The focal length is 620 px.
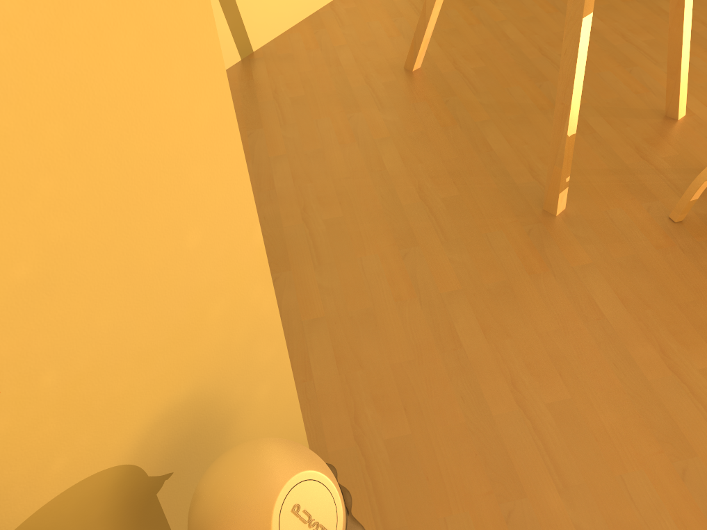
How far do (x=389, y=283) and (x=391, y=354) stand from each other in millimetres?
249

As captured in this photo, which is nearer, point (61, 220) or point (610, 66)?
point (61, 220)

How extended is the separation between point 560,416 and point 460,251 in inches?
23.1

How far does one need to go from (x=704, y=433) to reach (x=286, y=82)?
2.01m

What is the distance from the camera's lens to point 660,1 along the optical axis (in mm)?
2971

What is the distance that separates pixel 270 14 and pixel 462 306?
1.86 metres

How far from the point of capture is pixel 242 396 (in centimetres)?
106

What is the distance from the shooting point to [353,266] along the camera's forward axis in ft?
5.93

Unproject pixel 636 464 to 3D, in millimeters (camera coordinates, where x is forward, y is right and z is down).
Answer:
(1326, 609, 429)

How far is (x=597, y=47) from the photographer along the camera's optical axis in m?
2.67

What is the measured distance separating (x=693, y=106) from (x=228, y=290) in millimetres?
2102

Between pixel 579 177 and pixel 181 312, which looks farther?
pixel 579 177

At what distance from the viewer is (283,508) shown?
0.77m

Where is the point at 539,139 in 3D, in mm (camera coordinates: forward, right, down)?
(2210, 668, -451)

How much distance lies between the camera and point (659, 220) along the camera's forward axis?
1.87 m

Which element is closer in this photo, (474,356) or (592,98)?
(474,356)

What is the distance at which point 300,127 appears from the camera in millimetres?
2361

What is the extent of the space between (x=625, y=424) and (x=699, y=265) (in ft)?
1.98

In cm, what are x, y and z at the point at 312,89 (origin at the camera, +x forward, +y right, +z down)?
(256, -17, -73)

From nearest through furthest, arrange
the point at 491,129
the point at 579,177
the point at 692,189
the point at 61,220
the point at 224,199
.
the point at 61,220 → the point at 224,199 → the point at 692,189 → the point at 579,177 → the point at 491,129

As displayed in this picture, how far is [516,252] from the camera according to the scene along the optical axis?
1.81 meters

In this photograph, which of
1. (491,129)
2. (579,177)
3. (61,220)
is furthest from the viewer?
(491,129)

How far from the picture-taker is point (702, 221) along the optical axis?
1855 mm
